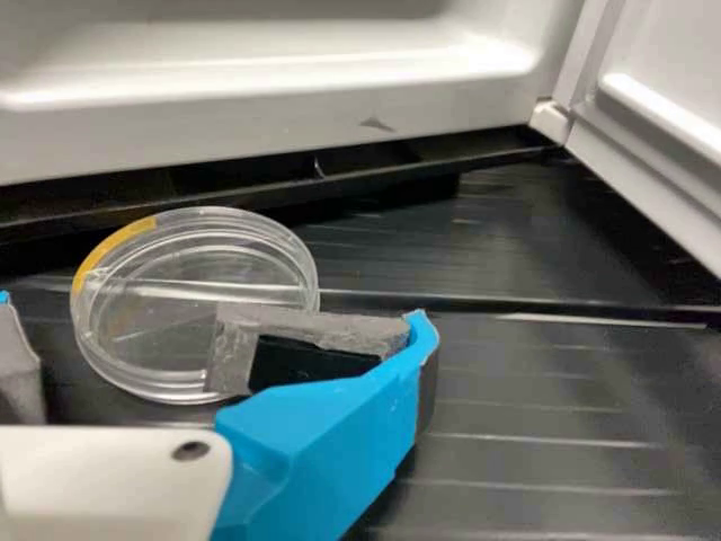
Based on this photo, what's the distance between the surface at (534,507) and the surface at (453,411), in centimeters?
Just about 4.4 cm.

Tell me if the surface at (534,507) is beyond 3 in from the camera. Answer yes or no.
Yes

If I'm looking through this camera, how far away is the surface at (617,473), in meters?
Estimated at 0.184 m.

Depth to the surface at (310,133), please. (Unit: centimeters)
That's 26.7 cm.

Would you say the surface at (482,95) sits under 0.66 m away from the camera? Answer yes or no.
Yes

